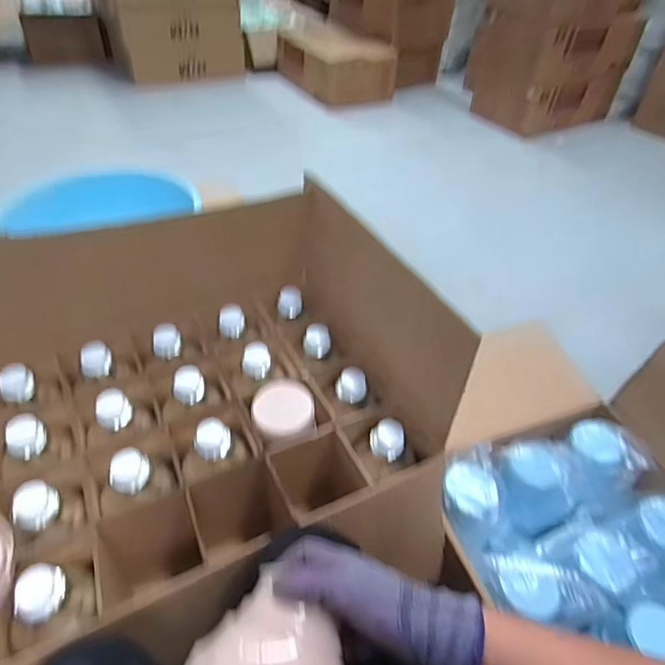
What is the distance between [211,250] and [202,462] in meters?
0.386

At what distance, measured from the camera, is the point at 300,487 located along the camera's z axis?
834 mm

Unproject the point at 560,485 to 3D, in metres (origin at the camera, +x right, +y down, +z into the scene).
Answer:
(0.386, 0.260, 0.834)

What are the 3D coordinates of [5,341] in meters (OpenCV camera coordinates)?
(-0.506, 0.014, 0.762)

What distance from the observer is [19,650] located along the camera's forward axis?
54.9cm

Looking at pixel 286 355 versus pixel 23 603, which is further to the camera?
pixel 286 355

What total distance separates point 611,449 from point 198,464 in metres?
0.716

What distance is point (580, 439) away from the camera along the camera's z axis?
91.8cm

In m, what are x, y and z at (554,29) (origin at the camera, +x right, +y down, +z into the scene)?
(1.039, -1.420, 2.311)

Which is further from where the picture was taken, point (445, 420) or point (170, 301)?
point (170, 301)

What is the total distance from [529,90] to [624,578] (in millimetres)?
2461

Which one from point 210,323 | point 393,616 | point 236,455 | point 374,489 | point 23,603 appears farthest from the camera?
point 210,323

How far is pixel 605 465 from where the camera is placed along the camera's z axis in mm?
873

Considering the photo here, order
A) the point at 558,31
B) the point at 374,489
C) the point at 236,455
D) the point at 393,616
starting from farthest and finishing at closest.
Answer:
the point at 558,31
the point at 236,455
the point at 374,489
the point at 393,616

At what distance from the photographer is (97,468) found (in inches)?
27.87

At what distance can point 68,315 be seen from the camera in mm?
808

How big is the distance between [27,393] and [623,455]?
1.007 metres

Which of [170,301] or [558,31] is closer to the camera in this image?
[170,301]

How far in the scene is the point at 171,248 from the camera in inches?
34.55

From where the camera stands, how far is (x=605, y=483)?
0.882 meters

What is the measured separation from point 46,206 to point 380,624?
949mm

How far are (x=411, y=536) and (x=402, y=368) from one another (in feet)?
0.822

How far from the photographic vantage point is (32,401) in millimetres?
777
